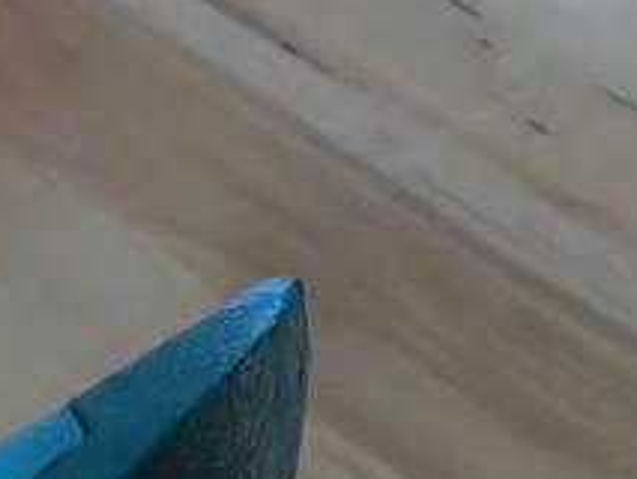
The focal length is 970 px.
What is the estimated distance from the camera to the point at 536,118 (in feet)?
0.62

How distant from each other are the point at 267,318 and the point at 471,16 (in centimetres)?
11.1

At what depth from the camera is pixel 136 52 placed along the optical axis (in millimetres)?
198

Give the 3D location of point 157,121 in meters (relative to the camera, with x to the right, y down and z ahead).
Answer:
(-0.031, -0.024, 0.199)

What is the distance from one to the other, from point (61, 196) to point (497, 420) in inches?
3.82

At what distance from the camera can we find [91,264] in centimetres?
20.2

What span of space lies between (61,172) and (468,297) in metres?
0.08

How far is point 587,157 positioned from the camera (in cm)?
18.7

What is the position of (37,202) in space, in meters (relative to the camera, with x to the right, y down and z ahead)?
(-0.054, -0.008, 0.203)

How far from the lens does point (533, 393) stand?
0.19 m

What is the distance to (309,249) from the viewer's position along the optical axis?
196 millimetres

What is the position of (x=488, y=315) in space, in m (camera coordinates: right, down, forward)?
(0.034, 0.015, 0.192)

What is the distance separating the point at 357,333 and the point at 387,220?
2.3cm

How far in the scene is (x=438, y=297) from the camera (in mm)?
193

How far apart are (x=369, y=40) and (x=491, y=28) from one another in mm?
24

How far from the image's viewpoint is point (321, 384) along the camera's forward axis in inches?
7.77

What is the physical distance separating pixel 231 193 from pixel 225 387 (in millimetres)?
117

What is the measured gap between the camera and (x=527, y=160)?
0.618ft
